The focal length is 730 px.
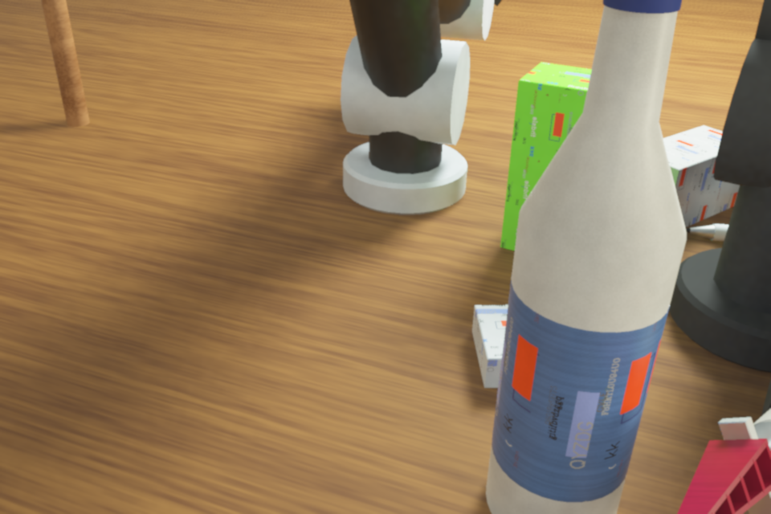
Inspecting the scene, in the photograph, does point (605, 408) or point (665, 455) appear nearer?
point (605, 408)

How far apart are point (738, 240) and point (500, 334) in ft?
0.63

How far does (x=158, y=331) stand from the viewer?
576 mm

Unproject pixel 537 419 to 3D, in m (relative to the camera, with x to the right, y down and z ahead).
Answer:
(0.076, 0.081, 0.367)

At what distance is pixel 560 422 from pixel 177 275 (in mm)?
398

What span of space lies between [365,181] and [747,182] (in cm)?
36.1

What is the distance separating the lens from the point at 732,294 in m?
0.56

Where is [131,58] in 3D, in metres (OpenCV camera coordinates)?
(-0.430, -0.337, 1.243)

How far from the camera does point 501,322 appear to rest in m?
0.55

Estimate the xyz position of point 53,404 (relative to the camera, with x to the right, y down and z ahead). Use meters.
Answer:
(-0.227, 0.101, 0.502)

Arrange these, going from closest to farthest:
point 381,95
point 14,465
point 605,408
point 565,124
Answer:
point 605,408, point 14,465, point 565,124, point 381,95

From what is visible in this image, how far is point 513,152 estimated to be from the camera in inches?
25.57

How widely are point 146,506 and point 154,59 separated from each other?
0.97 m

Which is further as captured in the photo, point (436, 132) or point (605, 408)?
point (436, 132)

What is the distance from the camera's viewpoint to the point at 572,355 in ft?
1.11

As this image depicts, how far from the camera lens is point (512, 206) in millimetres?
674

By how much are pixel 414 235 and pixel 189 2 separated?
1.16 m

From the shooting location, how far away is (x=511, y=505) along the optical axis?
0.41 metres

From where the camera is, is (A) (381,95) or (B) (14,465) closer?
(B) (14,465)

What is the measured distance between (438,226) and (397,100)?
13.0 cm

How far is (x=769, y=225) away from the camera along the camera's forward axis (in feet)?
1.71

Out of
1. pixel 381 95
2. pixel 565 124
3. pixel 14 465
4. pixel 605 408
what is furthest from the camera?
pixel 381 95

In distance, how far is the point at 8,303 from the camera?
1.991ft
